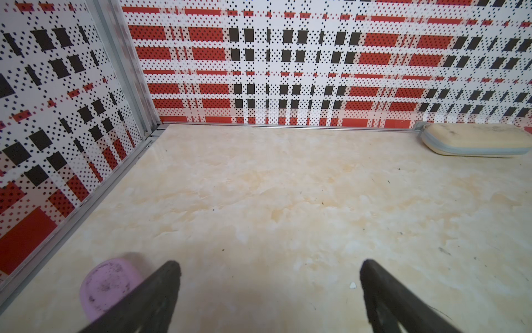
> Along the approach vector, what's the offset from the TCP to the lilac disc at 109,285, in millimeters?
Along the gripper's pointing direction, the lilac disc at 109,285 lies ahead of the fingertips by 37 mm.
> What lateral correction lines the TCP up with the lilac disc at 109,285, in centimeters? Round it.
The side-to-side move that centers the gripper on the lilac disc at 109,285 is 14 cm left.
